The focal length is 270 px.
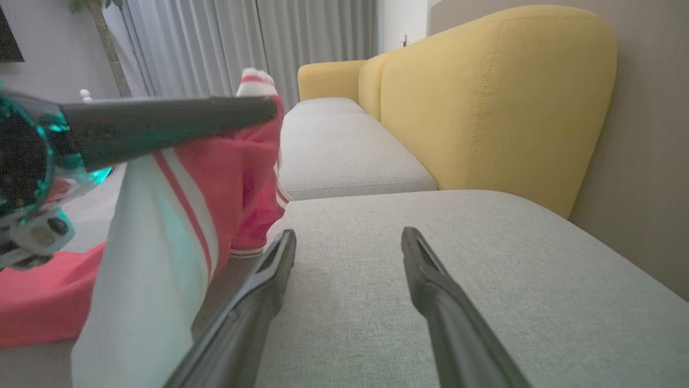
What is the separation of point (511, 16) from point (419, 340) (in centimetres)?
59.0

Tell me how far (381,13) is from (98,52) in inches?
117.54

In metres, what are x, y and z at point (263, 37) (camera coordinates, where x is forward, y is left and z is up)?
(3.144, 0.980, 2.141)

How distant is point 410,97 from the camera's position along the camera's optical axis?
0.924 meters

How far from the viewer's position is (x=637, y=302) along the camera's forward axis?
230mm

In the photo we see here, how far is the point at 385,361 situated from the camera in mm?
195

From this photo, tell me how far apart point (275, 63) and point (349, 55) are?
922mm

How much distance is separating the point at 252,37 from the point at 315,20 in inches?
30.74

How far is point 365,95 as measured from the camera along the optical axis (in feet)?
6.659

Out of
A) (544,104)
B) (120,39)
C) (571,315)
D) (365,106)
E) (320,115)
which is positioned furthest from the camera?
(120,39)

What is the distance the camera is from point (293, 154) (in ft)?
2.501

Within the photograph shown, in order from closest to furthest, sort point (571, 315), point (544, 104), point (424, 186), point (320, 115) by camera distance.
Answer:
point (571, 315)
point (544, 104)
point (424, 186)
point (320, 115)

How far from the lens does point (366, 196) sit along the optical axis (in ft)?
1.566

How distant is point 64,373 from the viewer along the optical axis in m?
0.193

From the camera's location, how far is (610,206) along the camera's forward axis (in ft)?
1.787

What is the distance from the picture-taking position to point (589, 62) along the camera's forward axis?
471mm

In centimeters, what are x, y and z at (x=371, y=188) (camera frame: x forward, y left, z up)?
(61.7, -6.2, 6.4)

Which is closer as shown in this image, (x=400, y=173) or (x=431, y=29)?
(x=400, y=173)

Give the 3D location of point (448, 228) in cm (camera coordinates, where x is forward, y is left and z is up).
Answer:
(35.0, -13.6, -1.6)

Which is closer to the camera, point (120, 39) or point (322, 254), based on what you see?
point (322, 254)

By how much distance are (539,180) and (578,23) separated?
29.5 centimetres

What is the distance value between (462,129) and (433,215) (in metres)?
0.302

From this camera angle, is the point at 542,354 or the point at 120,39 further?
the point at 120,39
